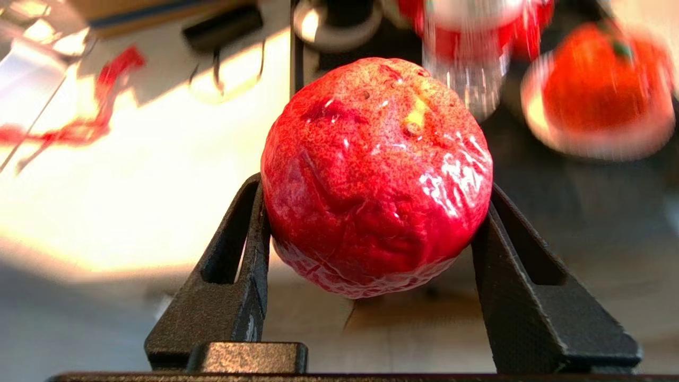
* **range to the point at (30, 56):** 17.7 in
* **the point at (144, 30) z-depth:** 19.7 in
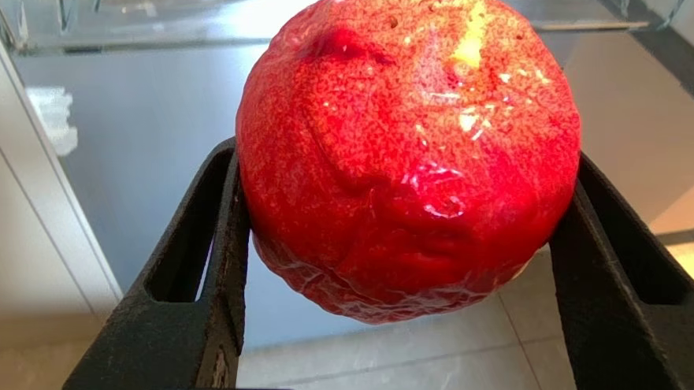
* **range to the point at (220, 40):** 12.4 in
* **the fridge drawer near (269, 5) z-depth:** 12.4 in
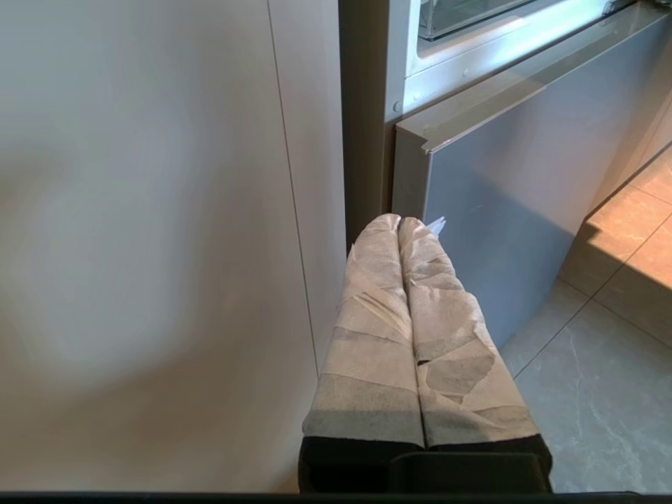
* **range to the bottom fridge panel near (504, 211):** 24.9 in
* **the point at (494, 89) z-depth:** 19.9 in
